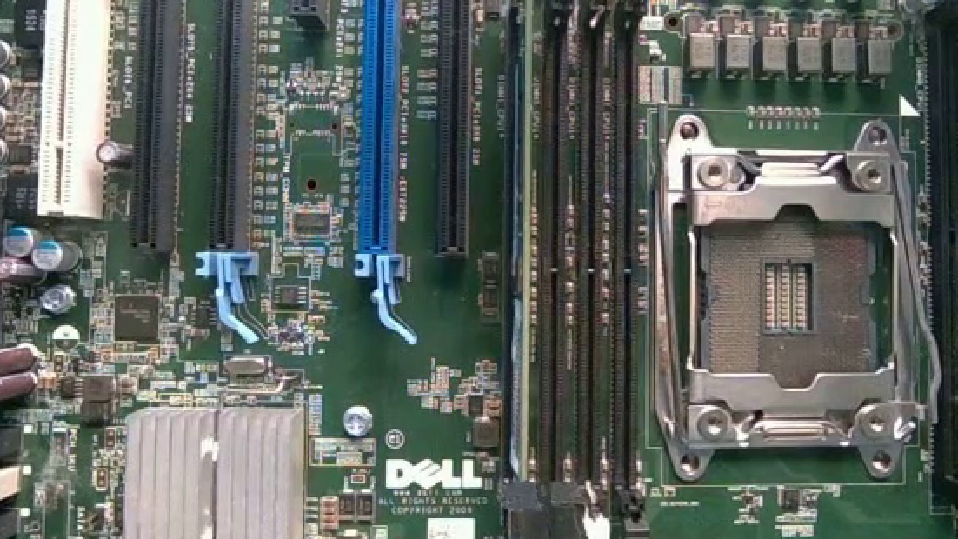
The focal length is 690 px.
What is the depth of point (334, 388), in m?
0.192
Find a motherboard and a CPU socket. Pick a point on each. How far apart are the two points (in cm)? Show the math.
Motherboard: pixel (444, 179), depth ≈ 19.2 cm
CPU socket: pixel (791, 320), depth ≈ 19.7 cm
Difference across the image ≈ 10.7 cm
Depth difference = 19.7 - 19.2 = 0.5 cm
Distance = √(difference across the image² + depth difference²) = √(10.7² + 0.5²) = 10.7 cm
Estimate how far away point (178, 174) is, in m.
0.192
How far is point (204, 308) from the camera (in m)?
0.191
